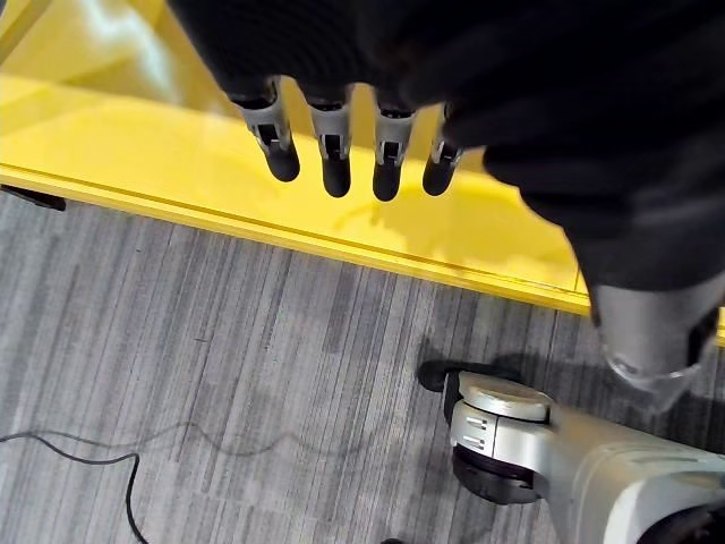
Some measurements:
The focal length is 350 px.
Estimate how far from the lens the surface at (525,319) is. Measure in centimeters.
63.4 cm
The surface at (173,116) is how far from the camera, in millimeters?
419 mm
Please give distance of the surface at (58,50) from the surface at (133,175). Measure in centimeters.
20.2 cm
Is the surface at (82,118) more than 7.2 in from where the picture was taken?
yes
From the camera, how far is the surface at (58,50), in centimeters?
43.6 cm
